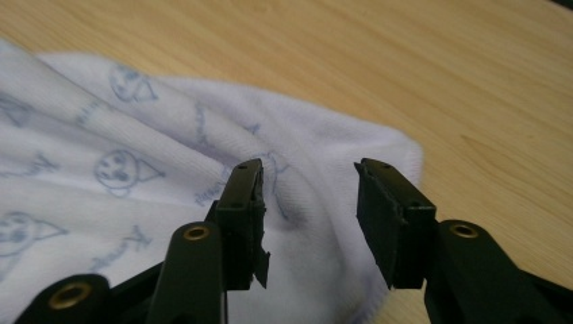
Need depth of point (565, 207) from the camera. 16.1 centimeters
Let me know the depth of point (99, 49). 17.4 centimeters
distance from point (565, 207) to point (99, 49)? 28.2 centimeters
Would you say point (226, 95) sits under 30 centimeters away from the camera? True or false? True
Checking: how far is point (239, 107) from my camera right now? 16.6 centimeters
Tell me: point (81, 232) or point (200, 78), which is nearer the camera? Point (81, 232)
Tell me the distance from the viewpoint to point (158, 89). 15.6 centimeters
